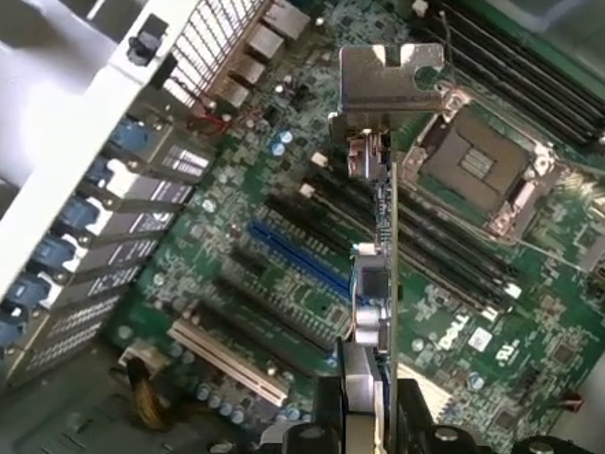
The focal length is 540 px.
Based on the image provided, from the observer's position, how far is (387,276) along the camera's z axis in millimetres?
146

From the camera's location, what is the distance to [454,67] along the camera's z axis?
0.35 metres

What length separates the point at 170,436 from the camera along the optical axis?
12.32 inches

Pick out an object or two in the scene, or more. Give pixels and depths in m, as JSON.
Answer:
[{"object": "gpu", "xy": [371, 292], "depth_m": 0.148}, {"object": "empty CPU socket", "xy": [479, 159], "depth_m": 0.347}]

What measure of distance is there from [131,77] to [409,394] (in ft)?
0.49

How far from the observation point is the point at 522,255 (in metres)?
0.35

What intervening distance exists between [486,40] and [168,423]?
30.5 centimetres

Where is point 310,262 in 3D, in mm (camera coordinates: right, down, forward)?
(6, 23, 348)

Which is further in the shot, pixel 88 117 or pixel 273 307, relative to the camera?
pixel 273 307

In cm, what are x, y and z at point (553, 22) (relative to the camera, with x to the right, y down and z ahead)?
(15.5, -12.6, 32.5)

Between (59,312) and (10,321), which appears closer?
(10,321)

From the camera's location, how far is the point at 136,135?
9.23 inches

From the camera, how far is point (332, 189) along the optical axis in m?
0.35

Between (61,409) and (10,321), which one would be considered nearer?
(10,321)

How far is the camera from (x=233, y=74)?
13.35 inches

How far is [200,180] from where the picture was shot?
35.1cm

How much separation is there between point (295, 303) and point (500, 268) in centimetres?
13.5

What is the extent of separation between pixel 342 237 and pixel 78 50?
0.22 metres
